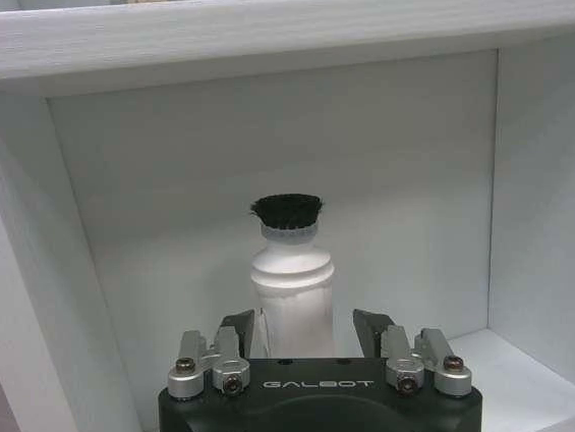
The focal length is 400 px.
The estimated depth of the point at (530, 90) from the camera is 9.4in.
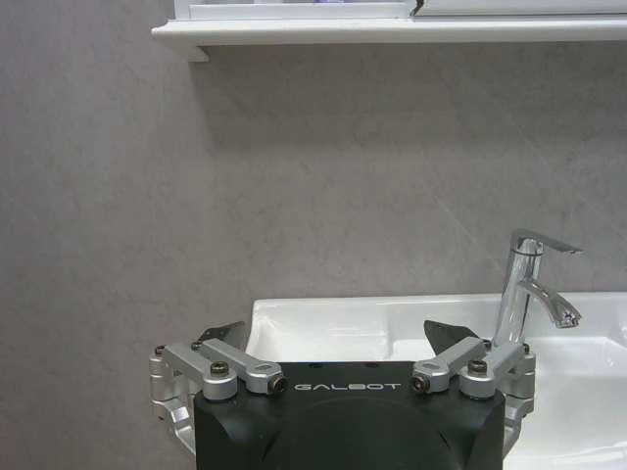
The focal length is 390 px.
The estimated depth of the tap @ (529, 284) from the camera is 20.3in.
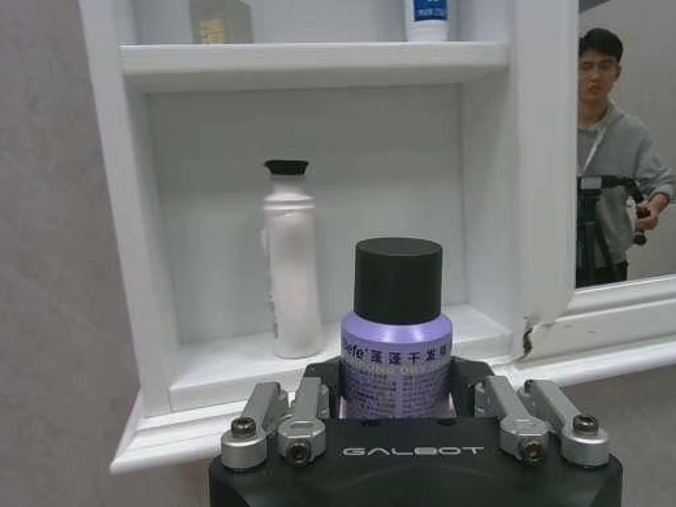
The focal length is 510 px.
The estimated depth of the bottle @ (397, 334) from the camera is 7.0in.
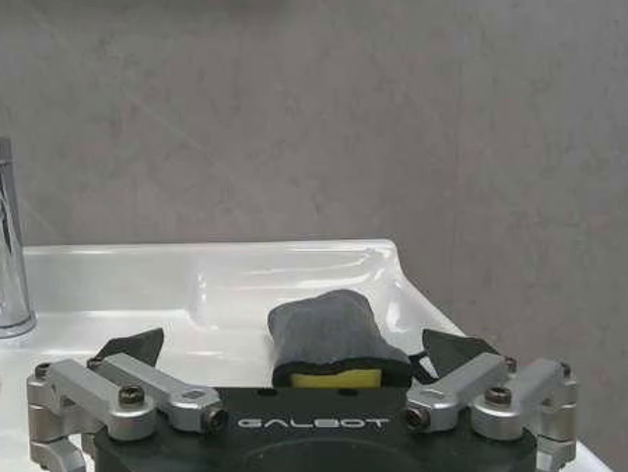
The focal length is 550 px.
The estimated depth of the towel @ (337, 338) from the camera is 15.9in.
